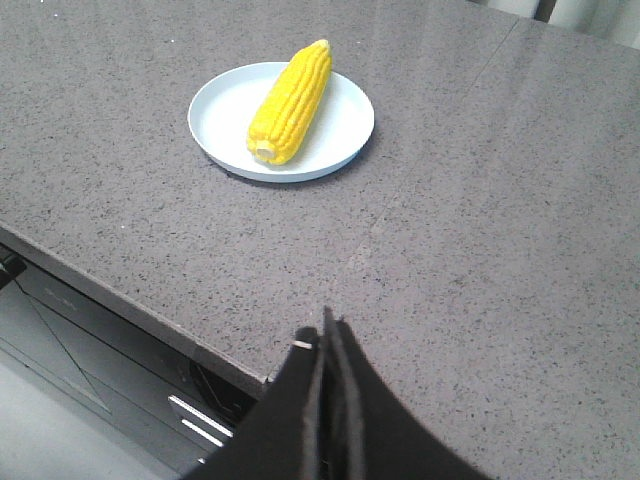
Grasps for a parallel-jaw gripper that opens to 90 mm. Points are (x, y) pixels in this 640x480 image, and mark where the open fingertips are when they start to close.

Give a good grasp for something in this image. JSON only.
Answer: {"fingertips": [[255, 98], [336, 117]]}

